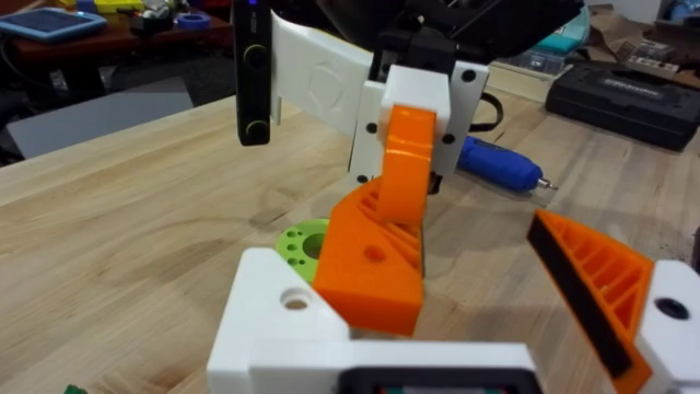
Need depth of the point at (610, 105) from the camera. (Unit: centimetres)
Around 68.3 centimetres.
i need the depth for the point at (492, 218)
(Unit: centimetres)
Around 47.3 centimetres.
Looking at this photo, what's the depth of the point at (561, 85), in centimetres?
Around 72.1 centimetres.
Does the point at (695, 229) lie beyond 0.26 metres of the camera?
Yes.
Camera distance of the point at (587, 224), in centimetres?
Around 47.6 centimetres.
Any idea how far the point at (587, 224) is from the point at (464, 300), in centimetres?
Around 21.8 centimetres.
